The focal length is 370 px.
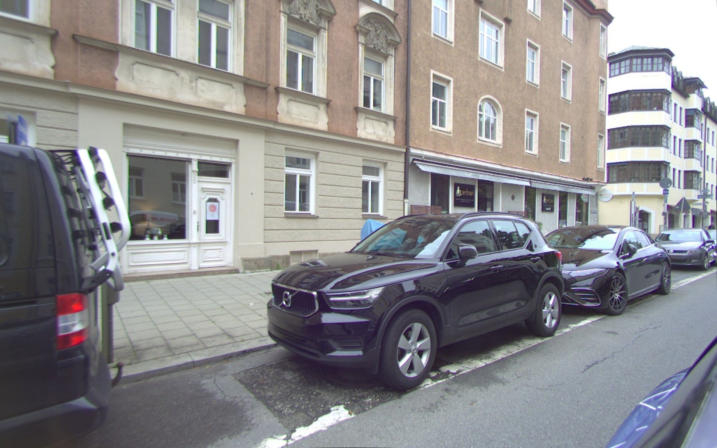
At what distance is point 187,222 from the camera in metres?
9.21

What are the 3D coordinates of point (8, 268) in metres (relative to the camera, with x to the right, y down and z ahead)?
(-1.71, 0.23, 1.83)

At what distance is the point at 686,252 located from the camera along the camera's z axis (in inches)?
499

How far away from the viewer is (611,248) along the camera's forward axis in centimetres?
674

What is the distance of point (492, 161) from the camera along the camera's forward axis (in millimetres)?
16050

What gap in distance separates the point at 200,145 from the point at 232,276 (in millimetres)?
3142

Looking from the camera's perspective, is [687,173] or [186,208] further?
[687,173]

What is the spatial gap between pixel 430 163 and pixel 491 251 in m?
9.33

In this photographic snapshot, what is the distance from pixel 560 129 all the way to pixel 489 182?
688 centimetres

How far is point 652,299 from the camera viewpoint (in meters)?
7.49

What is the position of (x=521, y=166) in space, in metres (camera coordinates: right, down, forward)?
(7.94, -2.44, 17.54)

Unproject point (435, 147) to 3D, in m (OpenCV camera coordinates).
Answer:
(3.11, -2.62, 14.00)

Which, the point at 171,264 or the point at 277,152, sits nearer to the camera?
the point at 171,264

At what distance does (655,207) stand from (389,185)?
34.2 m

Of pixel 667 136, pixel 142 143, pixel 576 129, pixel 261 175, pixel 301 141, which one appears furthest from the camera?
pixel 667 136

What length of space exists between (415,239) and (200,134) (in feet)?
19.7

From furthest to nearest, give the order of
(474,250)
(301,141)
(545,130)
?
(545,130)
(301,141)
(474,250)

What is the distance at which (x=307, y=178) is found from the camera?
37.1ft

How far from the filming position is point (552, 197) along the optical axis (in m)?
19.8

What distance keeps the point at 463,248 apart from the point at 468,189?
39.2 ft

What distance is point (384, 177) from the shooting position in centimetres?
1262

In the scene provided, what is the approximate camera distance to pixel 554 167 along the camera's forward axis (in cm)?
1999

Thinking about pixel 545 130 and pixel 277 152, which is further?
pixel 545 130
